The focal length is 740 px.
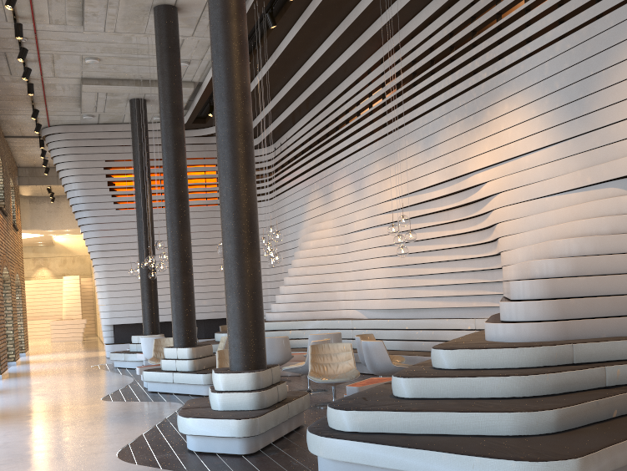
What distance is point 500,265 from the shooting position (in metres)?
9.83

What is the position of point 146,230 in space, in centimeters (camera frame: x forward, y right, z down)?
(1654, -374, -9)

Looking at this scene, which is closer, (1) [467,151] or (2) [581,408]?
(2) [581,408]

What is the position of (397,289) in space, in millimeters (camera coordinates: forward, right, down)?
(12324, 1415, 908)

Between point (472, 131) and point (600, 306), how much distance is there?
3.90 metres

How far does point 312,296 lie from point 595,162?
26.2 ft

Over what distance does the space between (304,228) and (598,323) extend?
10820mm

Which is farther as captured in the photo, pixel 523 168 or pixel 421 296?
pixel 421 296

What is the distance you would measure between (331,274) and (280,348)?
2.97 meters

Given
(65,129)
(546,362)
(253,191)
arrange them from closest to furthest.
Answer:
1. (546,362)
2. (253,191)
3. (65,129)

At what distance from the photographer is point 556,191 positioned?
7.93 m

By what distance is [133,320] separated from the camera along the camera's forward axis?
1957cm

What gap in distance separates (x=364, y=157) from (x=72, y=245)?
29.2m

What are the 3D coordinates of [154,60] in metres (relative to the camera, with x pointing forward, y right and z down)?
(14.70, -3.10, -3.39)

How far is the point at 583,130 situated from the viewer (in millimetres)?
7565

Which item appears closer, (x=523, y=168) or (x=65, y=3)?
(x=523, y=168)

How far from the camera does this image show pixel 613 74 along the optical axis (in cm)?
716

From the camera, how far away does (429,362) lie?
21.8 ft

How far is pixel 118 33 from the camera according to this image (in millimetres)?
12794

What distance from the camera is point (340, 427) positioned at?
5426mm

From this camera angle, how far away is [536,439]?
4775mm

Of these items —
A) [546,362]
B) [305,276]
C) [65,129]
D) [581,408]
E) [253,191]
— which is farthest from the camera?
[65,129]

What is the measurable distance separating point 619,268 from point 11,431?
271 inches
